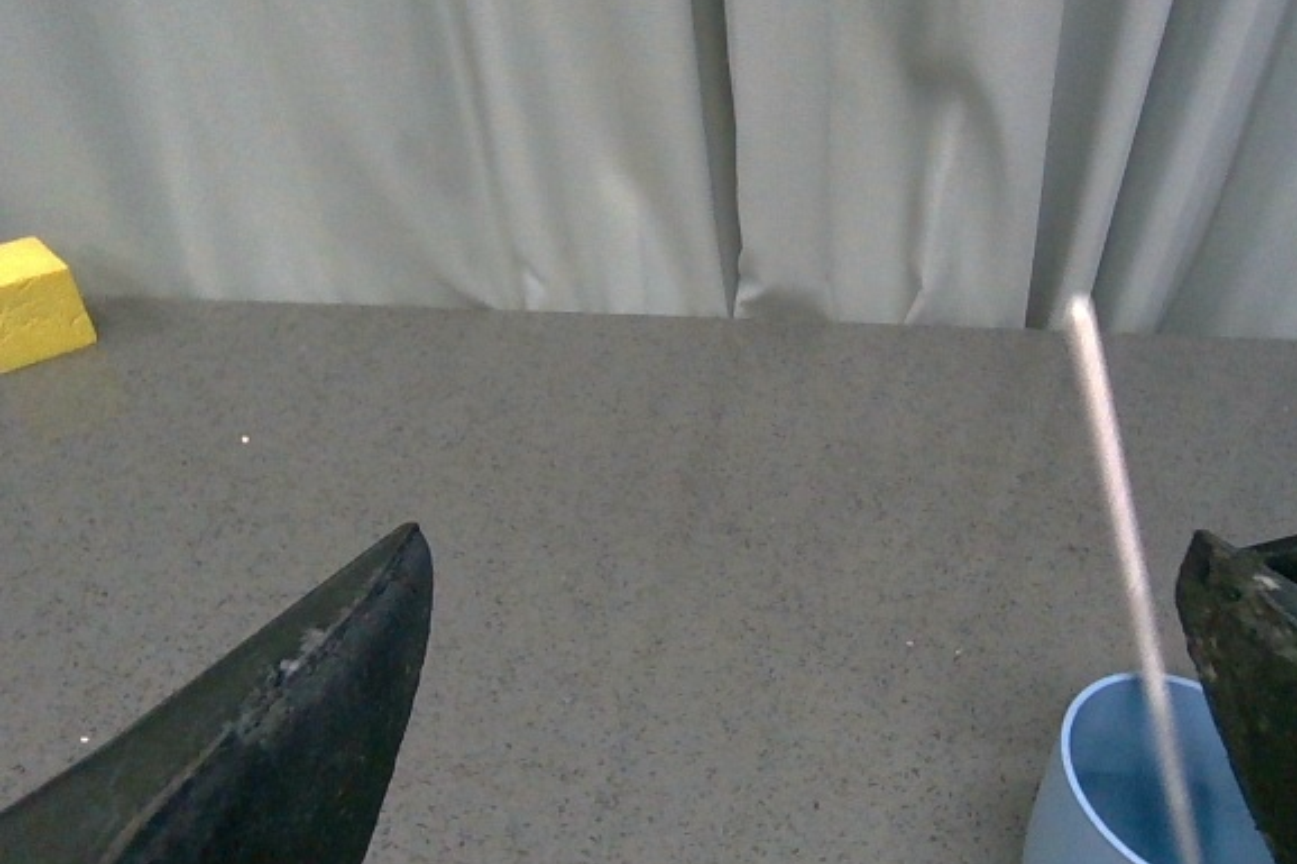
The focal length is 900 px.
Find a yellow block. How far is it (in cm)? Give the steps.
Pixel: (37, 301)
Edges: (49, 250), (49, 357)
Size in pixels = 357 − 250 = 107 px
Actual size ≈ 7.3 cm
Depth = focal length × actual size ÷ size in pixels = 900 × 7.3 ÷ 107 = 61.4 cm
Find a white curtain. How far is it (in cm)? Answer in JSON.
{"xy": [564, 66], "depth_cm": 57.4}
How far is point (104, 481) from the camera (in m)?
0.502
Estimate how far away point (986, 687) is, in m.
0.424
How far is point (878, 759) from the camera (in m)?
0.390
